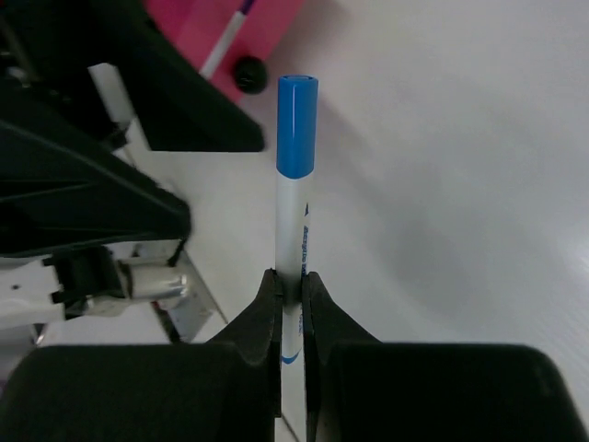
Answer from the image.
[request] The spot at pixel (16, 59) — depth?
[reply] ~6.1 in
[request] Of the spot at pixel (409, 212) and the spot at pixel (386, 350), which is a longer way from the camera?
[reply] the spot at pixel (409, 212)
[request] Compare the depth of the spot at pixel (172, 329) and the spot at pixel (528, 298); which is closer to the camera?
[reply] the spot at pixel (528, 298)
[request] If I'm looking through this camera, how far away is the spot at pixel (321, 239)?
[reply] ~15.5 in
